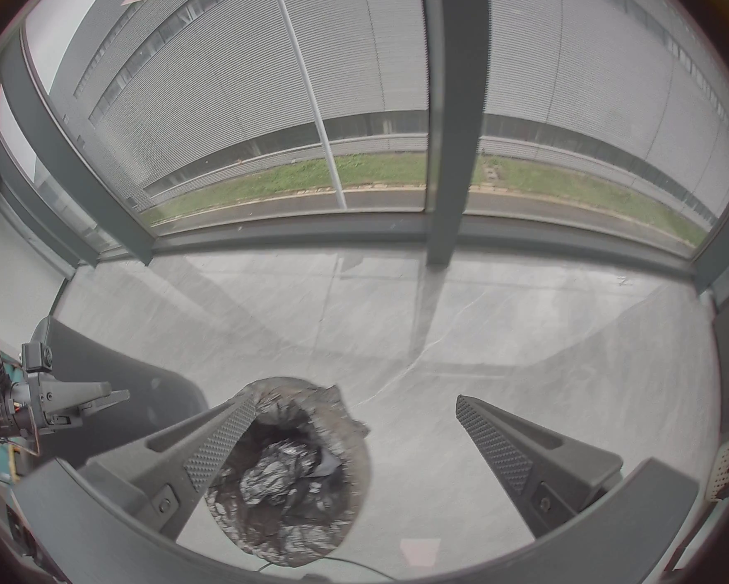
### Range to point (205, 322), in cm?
60 cm

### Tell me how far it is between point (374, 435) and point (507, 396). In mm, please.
299 mm

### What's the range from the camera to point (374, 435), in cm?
40 cm

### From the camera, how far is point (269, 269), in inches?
26 in

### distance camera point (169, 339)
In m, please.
0.59 m

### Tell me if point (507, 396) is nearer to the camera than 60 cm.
yes

